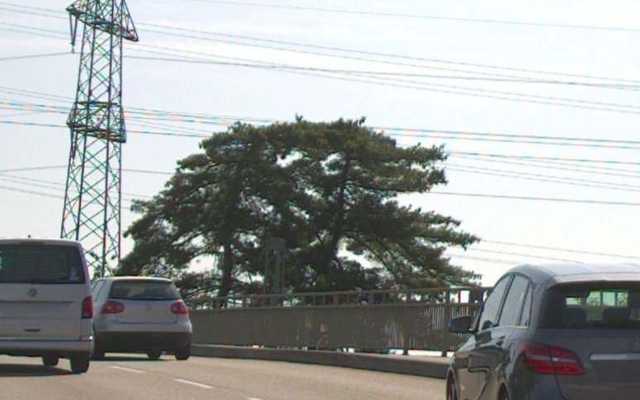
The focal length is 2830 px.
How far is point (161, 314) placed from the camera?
48.5 meters

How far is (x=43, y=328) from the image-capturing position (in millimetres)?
39555

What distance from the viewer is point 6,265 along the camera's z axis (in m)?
39.6

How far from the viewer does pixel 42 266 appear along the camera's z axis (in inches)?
1561

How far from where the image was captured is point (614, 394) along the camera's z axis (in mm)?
19332
